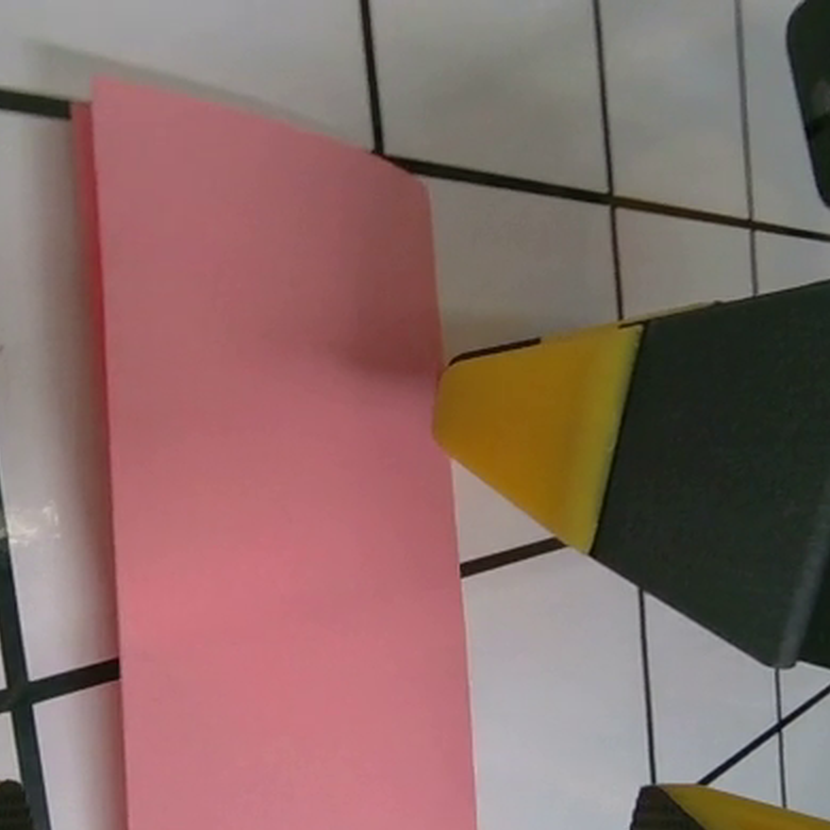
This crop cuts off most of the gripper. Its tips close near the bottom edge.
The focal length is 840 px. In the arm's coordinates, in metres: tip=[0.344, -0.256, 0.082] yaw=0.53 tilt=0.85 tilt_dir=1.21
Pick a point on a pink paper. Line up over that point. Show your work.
Pink paper: at (303, 777)
Where the gripper would land: (59, 719)
Error right in the picture ≈ 0.054 m
Error up in the picture ≈ -0.019 m
Picture right, in the arm's axes = (cos(yaw), sin(yaw)) = (cos(0.53), sin(0.53)) = (0.863, 0.506)
Picture up, in the arm's axes = (-sin(yaw), cos(yaw)) = (-0.506, 0.863)
Move = error right * picture right + error up * picture up = 0.054 * (0.863, 0.506) + (-0.019) * (-0.506, 0.863) = (0.056, 0.011) m
New position = tip + move = (0.344, -0.256) + (0.056, 0.011) = (0.400, -0.245) m
Distance to move = sqrt(0.056^2 + 0.011^2) = 0.057 m
Lined up before the move (within 0.02 m)? 0.057 >= 0.02, so no
